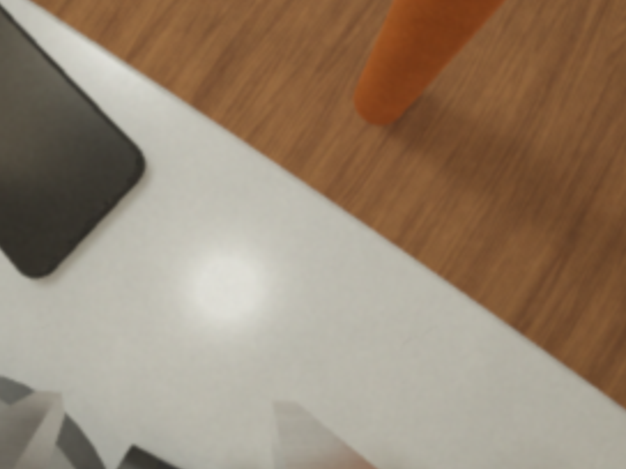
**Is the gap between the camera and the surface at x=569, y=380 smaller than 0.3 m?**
yes

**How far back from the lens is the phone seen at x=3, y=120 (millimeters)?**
204 mm

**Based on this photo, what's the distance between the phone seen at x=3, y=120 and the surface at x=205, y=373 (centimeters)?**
13 cm

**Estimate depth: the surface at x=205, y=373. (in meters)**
0.22 m

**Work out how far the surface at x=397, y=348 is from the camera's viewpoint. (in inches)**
9 in

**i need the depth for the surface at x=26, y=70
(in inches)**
8 in

